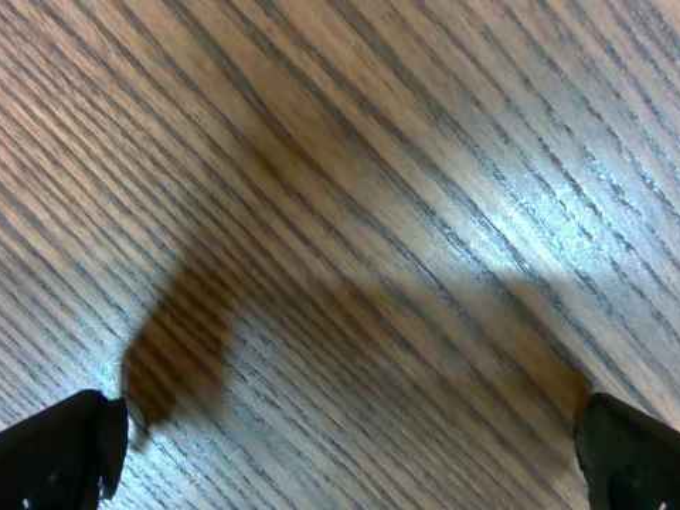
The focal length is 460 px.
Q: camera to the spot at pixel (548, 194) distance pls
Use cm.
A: Approx. 8.7 cm.
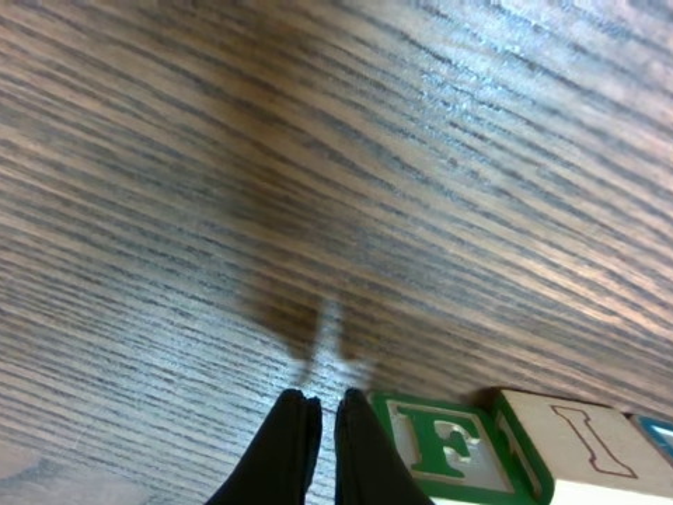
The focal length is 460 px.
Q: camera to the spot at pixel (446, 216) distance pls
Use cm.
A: Approx. 9.7 cm.
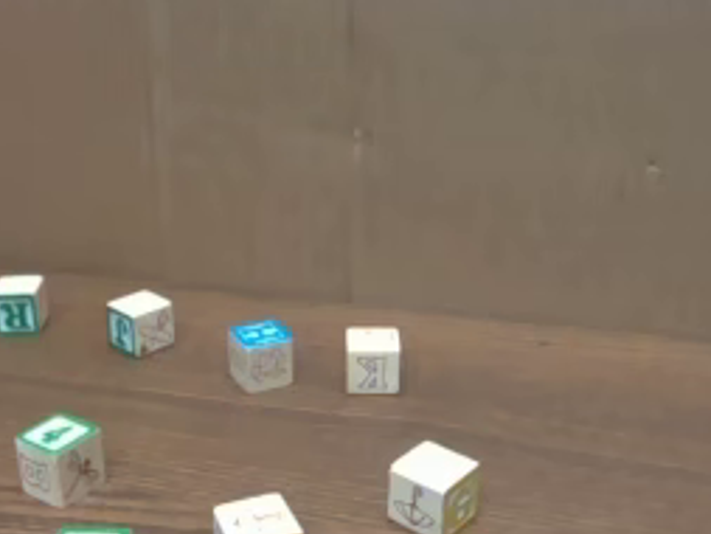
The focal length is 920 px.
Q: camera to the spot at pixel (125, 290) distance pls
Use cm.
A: Approx. 66.8 cm.
